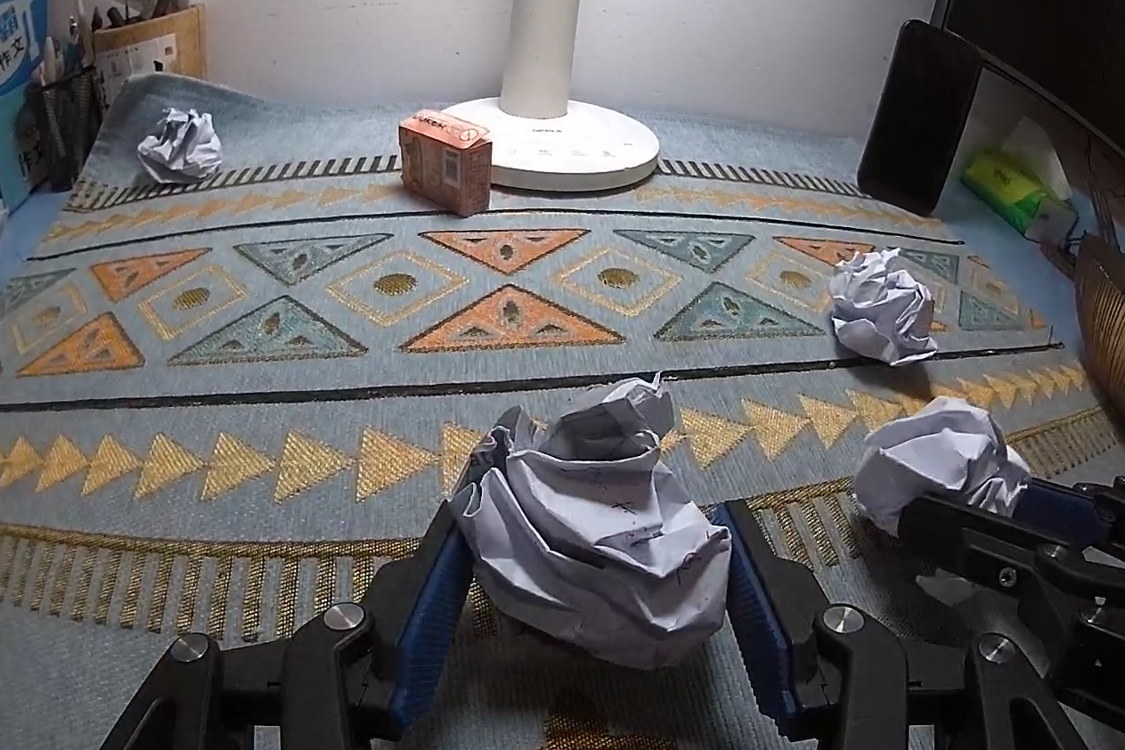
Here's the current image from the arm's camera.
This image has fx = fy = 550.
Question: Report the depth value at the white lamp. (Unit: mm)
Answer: about 335 millimetres

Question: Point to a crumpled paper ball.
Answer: x=597, y=544

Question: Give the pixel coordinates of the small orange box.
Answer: x=445, y=159

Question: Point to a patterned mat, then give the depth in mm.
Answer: x=240, y=346, 179 millimetres

